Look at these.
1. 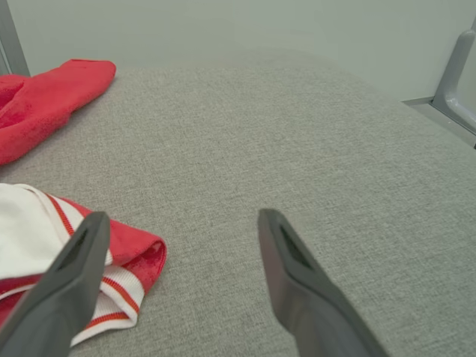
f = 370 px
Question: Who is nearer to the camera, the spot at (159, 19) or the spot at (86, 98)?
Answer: the spot at (86, 98)

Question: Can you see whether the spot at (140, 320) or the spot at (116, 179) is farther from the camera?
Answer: the spot at (116, 179)

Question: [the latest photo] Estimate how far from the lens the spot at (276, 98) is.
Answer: 36.3 cm

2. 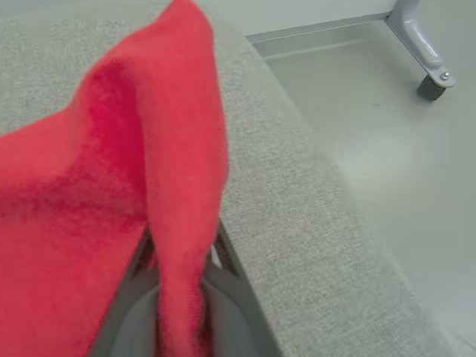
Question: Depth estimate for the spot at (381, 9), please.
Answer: 88.1 cm

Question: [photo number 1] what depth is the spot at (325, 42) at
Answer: 84.5 cm

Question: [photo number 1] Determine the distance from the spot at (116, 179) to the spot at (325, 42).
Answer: 71.8 cm

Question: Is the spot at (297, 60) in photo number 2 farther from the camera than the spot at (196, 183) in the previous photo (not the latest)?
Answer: yep

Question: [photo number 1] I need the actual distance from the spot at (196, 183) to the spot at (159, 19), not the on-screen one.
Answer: 53.5 cm

